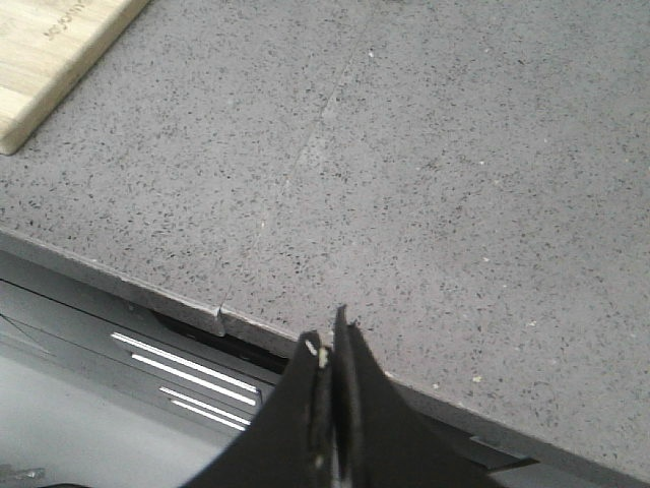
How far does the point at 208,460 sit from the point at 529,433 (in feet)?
3.035

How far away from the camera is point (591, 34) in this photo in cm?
41.7

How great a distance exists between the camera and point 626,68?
1.306ft

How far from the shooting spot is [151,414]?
1069mm

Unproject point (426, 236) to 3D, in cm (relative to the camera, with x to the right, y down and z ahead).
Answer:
(6.4, 0.3, 30.6)

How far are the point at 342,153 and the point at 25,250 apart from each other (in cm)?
20.2

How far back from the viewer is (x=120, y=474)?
1.015 m

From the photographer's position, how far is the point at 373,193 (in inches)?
12.55

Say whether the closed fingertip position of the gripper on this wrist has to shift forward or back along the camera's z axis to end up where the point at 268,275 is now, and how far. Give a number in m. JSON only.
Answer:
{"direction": "forward", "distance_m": 0.169}

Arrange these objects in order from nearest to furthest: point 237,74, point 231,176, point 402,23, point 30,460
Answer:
point 231,176 → point 237,74 → point 402,23 → point 30,460

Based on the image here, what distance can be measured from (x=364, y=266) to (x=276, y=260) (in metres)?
0.051

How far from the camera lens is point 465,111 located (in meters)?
0.361

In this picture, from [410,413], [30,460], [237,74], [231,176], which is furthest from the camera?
[30,460]

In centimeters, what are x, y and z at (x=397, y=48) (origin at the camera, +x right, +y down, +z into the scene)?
(5.8, -14.1, 38.7)

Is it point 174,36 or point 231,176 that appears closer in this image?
point 231,176

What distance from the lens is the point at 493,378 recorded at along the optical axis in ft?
0.872

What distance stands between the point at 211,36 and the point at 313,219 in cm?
17.4

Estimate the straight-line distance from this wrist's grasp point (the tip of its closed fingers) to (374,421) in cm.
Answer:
4.1

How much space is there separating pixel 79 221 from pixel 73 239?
0.040ft

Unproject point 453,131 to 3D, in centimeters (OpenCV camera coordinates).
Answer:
(9.2, -7.0, 35.0)

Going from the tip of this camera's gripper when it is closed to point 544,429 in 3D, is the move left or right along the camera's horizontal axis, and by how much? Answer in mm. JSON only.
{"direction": "right", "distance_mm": 110}

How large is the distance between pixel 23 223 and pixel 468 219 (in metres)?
0.265

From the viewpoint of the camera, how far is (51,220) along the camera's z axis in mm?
293

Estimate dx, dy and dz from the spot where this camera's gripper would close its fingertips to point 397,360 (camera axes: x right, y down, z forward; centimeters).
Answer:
(3.7, 3.6, 15.0)

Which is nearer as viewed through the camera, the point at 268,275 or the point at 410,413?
the point at 410,413

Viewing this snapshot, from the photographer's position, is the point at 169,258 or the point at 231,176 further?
the point at 231,176

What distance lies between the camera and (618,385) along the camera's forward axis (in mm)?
269
